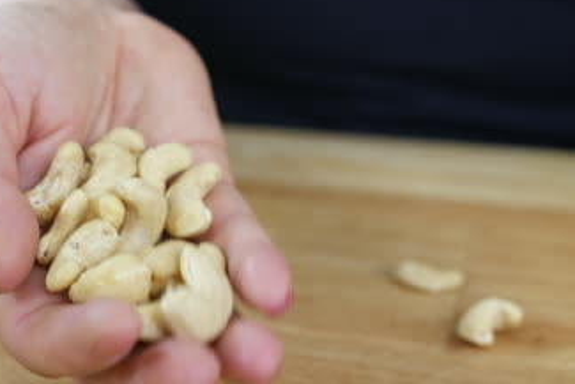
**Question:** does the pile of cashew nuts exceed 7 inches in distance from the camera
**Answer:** Yes

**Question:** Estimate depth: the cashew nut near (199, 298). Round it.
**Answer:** 16 inches

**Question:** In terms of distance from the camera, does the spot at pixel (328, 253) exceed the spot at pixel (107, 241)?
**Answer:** Yes

